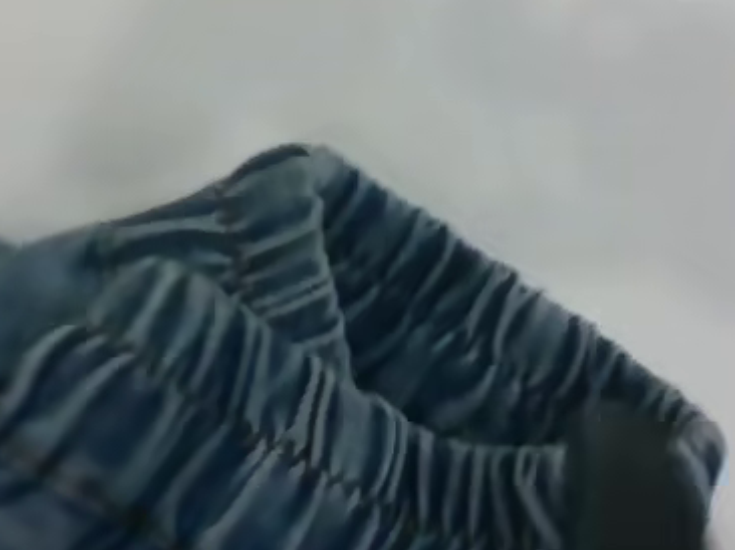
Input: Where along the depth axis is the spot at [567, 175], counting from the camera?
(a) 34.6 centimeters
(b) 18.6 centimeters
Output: a
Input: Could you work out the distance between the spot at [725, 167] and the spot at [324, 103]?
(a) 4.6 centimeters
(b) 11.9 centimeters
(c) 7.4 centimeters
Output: b
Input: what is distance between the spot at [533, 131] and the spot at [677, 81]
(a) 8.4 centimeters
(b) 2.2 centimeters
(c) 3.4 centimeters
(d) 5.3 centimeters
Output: d
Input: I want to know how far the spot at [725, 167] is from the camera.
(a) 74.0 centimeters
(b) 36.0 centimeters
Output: b
